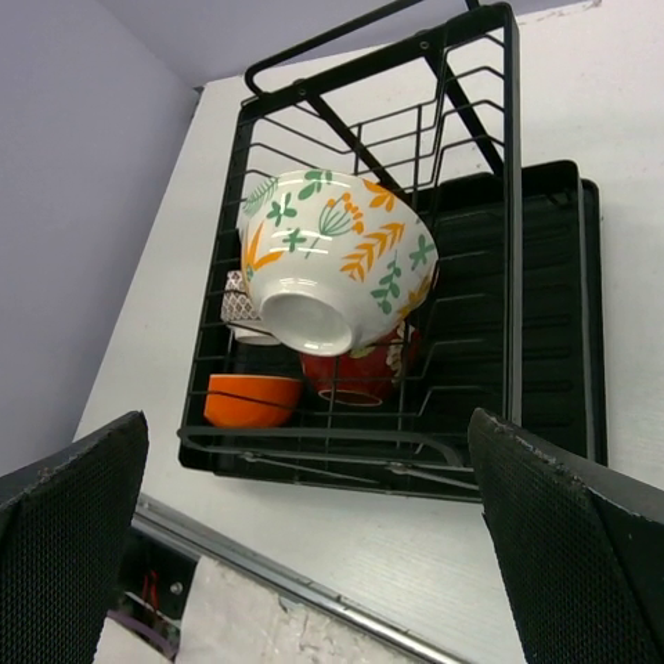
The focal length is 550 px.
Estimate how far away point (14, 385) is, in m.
0.833
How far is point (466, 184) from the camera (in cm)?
54.1
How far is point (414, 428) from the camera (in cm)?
53.1
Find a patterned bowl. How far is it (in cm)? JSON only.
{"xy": [338, 256], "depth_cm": 26.3}
